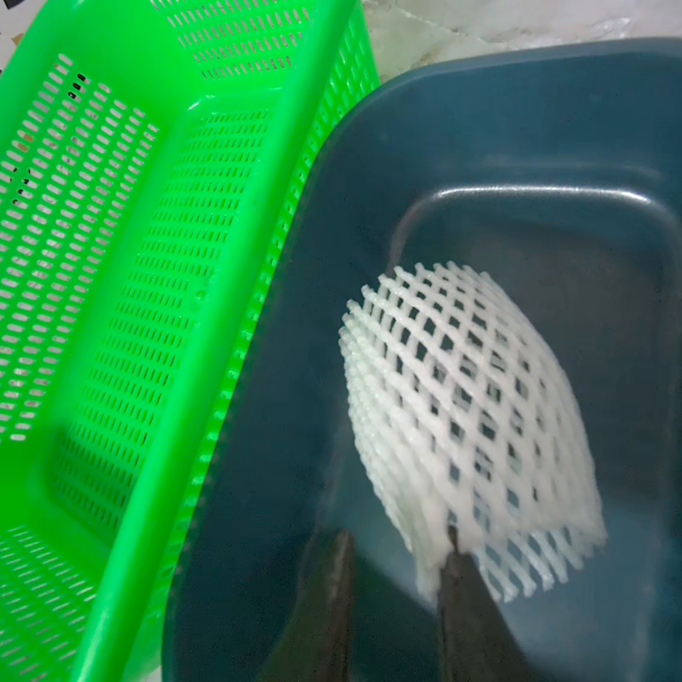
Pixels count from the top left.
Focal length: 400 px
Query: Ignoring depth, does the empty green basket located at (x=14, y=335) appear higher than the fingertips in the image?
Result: yes
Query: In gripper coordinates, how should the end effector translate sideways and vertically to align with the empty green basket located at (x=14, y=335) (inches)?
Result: 10.1 in left and 1.6 in down
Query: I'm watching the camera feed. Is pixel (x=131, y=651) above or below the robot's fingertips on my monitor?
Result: below
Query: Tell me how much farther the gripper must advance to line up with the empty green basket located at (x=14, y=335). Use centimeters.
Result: 17.1 cm
